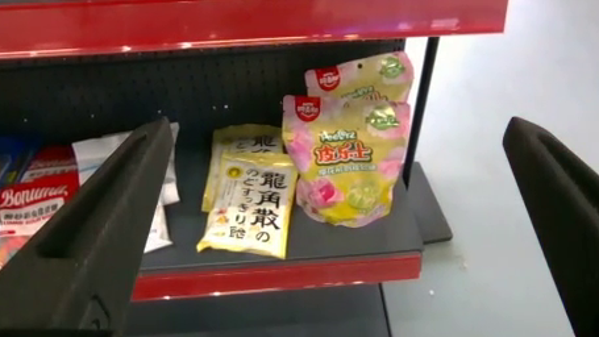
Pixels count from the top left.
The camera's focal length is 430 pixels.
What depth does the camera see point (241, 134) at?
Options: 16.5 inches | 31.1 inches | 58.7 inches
31.1 inches

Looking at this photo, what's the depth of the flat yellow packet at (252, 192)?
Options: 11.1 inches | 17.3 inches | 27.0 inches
27.0 inches

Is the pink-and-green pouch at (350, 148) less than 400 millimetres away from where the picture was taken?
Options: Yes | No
No

